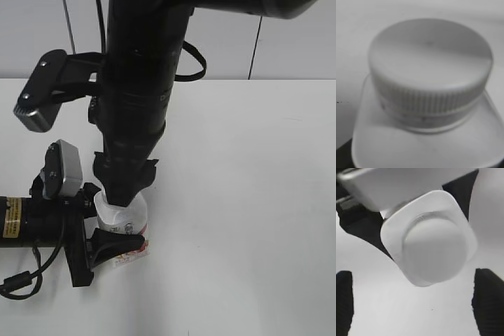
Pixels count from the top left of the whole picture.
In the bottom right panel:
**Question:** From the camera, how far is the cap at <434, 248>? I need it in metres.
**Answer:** Around 0.153 meters.

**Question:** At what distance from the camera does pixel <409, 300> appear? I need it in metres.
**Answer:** About 0.293 meters.

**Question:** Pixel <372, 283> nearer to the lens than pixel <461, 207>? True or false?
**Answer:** false

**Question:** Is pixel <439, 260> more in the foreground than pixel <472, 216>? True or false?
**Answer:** true

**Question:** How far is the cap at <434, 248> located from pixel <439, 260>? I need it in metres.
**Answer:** Just about 0.008 meters.

